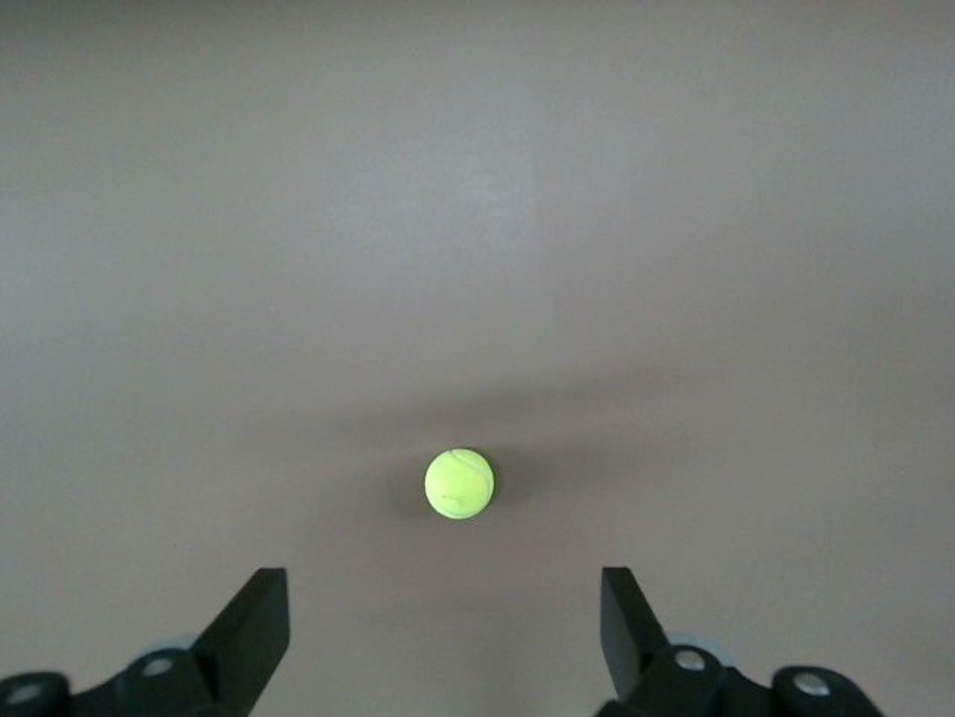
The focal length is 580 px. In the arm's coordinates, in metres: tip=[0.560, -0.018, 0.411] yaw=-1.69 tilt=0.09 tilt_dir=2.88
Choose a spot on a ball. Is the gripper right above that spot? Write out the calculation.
Ball: pixel (460, 484)
Spot straight below the gripper: (476, 358)
Offset right in the picture ≈ -0.017 m
Offset up in the picture ≈ -0.113 m
Picture right, in the arm's axes = (cos(yaw), sin(yaw)) = (cos(-1.69), sin(-1.69)) = (-0.119, -0.993)
Picture up, in the arm's axes = (-sin(yaw), cos(yaw)) = (0.993, -0.119)
Move = offset right · picture right + offset up · picture up = -0.017 · (-0.119, -0.993) + (-0.113) · (0.993, -0.119) = (-0.110, 0.030) m
Target = tip + move = (0.560, -0.018) + (-0.110, 0.030) = (0.450, 0.012) m
Distance to move = √((-0.110)² + 0.030²) = 0.114 m
Lined up (within 0.02 m)? 0.114 ≥ 0.02, so no
